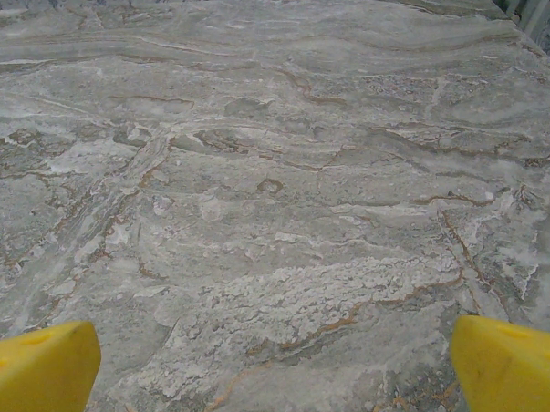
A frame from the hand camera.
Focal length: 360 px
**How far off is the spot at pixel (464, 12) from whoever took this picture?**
about 344 millimetres

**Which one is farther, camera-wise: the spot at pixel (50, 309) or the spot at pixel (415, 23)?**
the spot at pixel (415, 23)

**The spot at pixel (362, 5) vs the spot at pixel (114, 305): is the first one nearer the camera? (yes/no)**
no

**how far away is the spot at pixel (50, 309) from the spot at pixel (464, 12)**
about 416 millimetres

